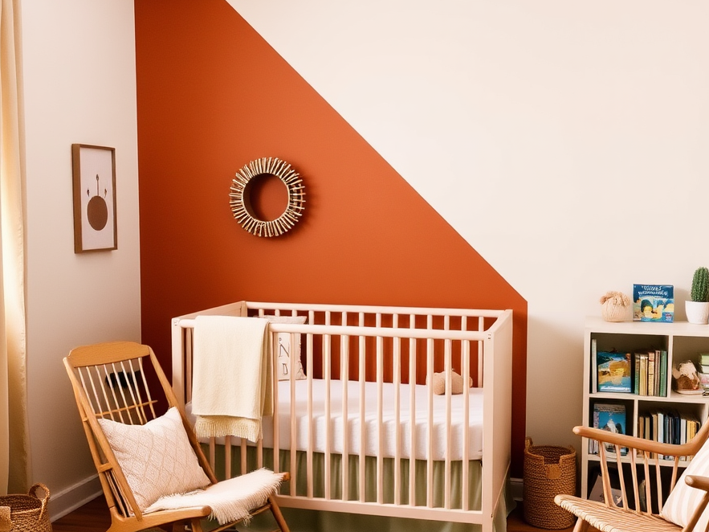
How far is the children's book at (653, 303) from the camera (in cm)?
376.4
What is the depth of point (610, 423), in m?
3.672
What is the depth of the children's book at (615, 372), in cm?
360.2
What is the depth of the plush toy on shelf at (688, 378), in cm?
358.4
